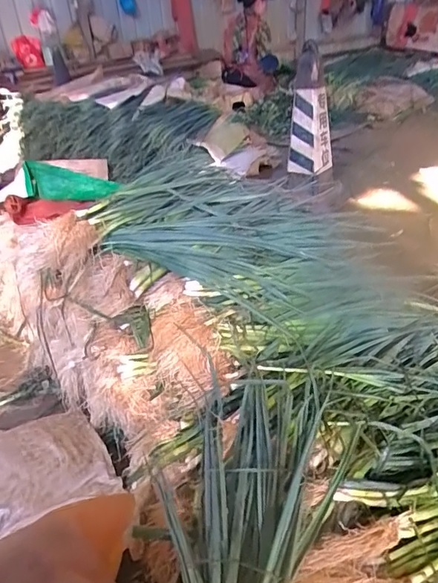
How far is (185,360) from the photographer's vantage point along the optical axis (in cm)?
86.4

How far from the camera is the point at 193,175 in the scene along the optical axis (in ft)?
4.232

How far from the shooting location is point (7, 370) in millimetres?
1303

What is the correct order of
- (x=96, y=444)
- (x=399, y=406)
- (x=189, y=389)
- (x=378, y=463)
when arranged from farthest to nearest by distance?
(x=96, y=444) → (x=189, y=389) → (x=399, y=406) → (x=378, y=463)

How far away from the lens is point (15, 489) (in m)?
0.903

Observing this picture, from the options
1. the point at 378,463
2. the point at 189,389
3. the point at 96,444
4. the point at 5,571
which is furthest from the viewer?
the point at 96,444

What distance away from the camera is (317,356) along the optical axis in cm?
90.6

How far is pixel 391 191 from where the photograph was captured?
7.562 ft

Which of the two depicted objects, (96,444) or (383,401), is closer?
(383,401)

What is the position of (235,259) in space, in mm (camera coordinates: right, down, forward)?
(40, -75, 1044)

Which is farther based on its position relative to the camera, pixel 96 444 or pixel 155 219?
pixel 155 219

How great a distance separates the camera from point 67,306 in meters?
0.992

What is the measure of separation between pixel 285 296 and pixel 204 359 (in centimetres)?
25.6

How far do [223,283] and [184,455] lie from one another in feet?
1.263

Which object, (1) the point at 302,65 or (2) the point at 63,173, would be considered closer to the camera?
(2) the point at 63,173

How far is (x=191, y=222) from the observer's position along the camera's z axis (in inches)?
44.17

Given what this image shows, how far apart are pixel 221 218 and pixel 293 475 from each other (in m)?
0.677

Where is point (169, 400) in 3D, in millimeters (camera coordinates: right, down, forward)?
(-106, 234, 943)

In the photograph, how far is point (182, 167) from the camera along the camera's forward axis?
4.333 feet

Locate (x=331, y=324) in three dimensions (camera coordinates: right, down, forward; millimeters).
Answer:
(256, 75, 1006)

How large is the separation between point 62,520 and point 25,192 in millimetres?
1273

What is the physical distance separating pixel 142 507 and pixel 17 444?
0.451 m

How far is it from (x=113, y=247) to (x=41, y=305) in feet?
0.702
